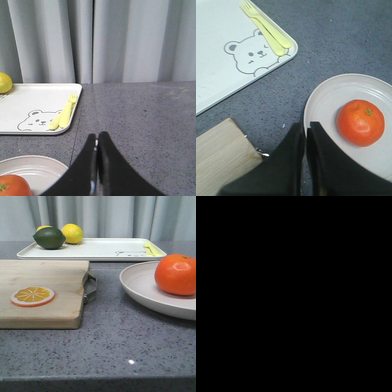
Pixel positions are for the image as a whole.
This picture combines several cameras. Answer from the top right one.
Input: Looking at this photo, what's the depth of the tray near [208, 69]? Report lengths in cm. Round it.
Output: 37
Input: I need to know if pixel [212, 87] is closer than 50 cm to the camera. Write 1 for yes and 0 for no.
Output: 1
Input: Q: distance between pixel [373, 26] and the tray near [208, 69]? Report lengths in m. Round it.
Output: 0.39
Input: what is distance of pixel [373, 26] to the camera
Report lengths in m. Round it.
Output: 0.48
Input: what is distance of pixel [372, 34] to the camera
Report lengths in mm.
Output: 466
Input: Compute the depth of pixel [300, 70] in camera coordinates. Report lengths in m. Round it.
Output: 0.39
